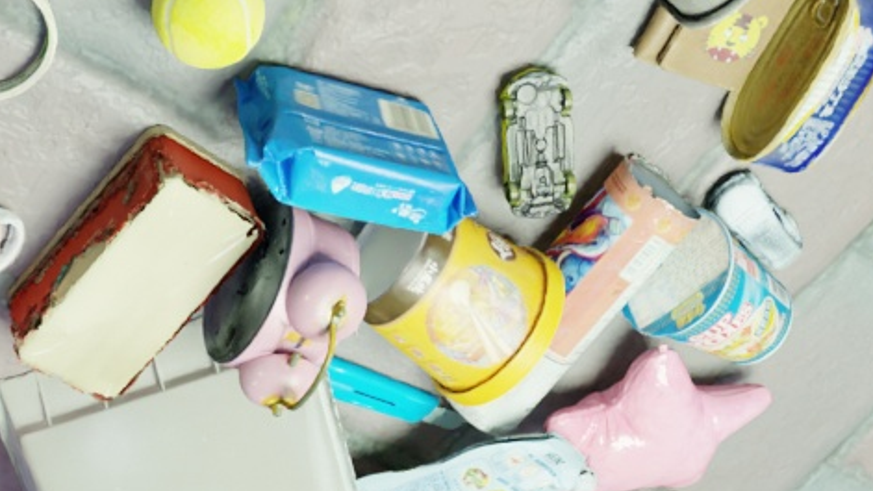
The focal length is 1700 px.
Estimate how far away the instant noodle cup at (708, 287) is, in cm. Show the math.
Edge pixels: (662, 262), (770, 354)
Actual size ≈ 10.3 cm
Apparent size = √((770 - 662)² + (354 - 262)²) = 142 px
Distance = focal length · actual size / apparent size = 1700 · 10.3 / 142 = 123.3 cm
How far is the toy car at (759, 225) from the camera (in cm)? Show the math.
Edge pixels: (718, 179), (795, 258)
Actual size ≈ 8.0 cm
Apparent size = √((795 - 718)² + (258 - 179)²) = 110 px
Distance = focal length · actual size / apparent size = 1700 · 8.0 / 110 = 123.6 cm
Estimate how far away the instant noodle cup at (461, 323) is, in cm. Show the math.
Edge pixels: (365, 314), (561, 314)
Actual size ≈ 13.2 cm
Apparent size = 561 - 365 = 196 px
Distance = focal length · actual size / apparent size = 1700 · 13.2 / 196 = 114.5 cm
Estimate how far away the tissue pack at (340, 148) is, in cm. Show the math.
Edge pixels: (242, 130), (468, 188)
Actual size ≈ 14.6 cm
Apparent size = √((468 - 242)² + (188 - 130)²) = 233 px
Distance = focal length · actual size / apparent size = 1700 · 14.6 / 233 = 106.5 cm
